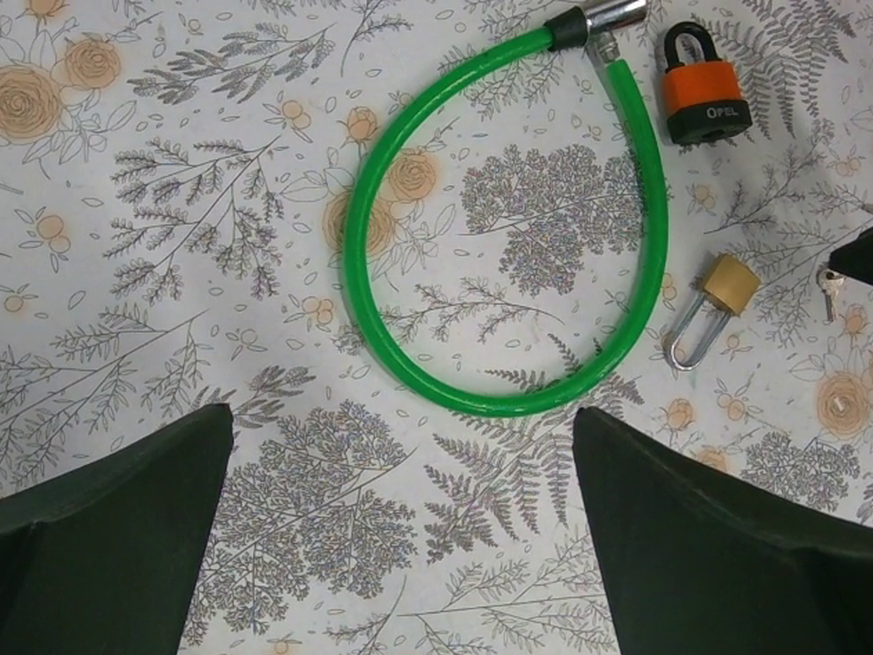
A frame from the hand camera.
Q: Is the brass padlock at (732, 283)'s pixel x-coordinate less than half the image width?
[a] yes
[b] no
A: b
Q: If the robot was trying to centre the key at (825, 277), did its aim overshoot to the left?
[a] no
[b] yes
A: b
